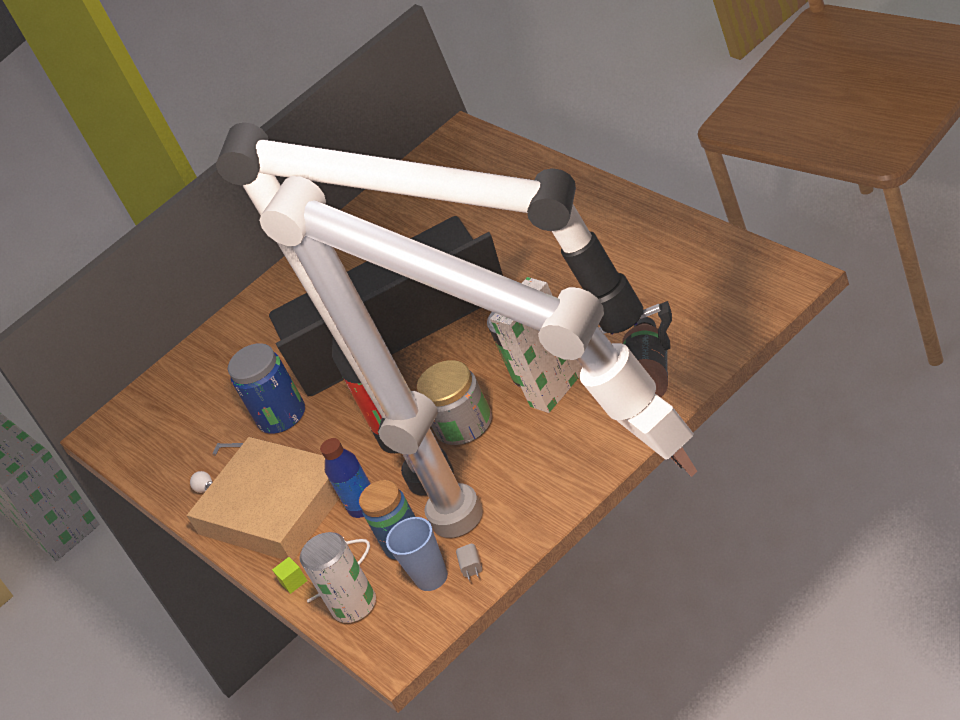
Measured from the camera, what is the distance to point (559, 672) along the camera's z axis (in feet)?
11.32

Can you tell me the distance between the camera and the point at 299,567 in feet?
9.17

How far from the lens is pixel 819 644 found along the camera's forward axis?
3.31 m

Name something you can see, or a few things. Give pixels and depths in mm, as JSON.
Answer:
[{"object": "jar", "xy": [384, 509], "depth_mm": 2710}]

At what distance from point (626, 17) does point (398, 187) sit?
97.61 inches

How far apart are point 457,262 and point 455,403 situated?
50.9cm

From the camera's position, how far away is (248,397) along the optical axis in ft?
9.88

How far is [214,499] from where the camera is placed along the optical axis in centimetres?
293.4

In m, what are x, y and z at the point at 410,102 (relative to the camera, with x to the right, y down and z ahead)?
(-0.120, -0.444, 3.448)

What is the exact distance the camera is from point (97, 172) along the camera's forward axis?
16.877 feet

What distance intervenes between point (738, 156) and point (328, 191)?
74.9 centimetres

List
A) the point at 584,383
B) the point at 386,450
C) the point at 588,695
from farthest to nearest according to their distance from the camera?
the point at 588,695, the point at 386,450, the point at 584,383

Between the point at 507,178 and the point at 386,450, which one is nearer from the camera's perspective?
the point at 507,178

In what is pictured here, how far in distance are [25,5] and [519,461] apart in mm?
1848

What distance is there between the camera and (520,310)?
7.714 ft

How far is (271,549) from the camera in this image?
9.366ft

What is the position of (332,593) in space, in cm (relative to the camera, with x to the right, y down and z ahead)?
(-19.8, 31.3, 268.0)
